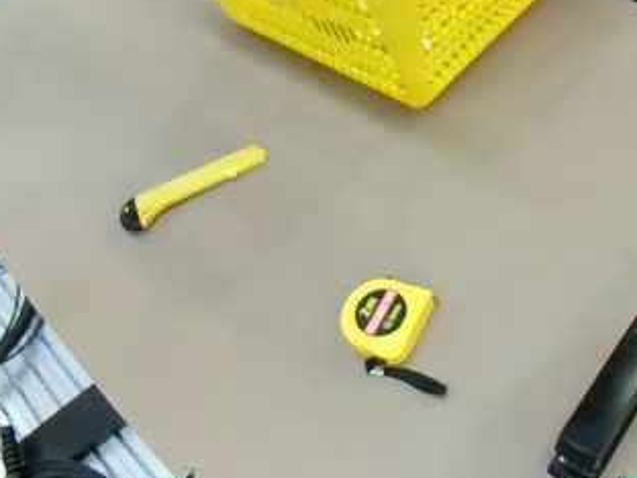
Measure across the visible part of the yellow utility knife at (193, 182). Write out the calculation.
Actual size ≈ 14.1 cm
Endpoints: (121, 224), (256, 146)
Apparent size = √((256 - 121)² + (224 - 146)²) = 156 px
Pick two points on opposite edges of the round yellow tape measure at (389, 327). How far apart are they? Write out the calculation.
Actual size ≈ 7.5 cm
Endpoints: (383, 278), (396, 379)
Apparent size = √((396 - 383)² + (379 - 278)²) = 102 px
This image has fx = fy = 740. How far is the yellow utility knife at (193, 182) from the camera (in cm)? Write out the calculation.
Depth = focal length × actual size / apparent size = 740 × 14.1 / 156 = 66.9 cm
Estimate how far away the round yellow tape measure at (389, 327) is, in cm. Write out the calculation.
Depth = focal length × actual size / apparent size = 740 × 7.5 / 102 = 54.4 cm
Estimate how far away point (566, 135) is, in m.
0.60
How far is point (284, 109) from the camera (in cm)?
68.7
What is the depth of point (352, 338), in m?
0.53
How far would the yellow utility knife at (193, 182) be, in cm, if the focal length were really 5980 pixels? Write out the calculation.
Depth = focal length × actual size / apparent size = 5980 × 14.1 / 156 = 540.5 cm
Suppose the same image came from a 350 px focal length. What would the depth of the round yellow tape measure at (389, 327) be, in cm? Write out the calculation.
Depth = focal length × actual size / apparent size = 350 × 7.5 / 102 = 25.7 cm
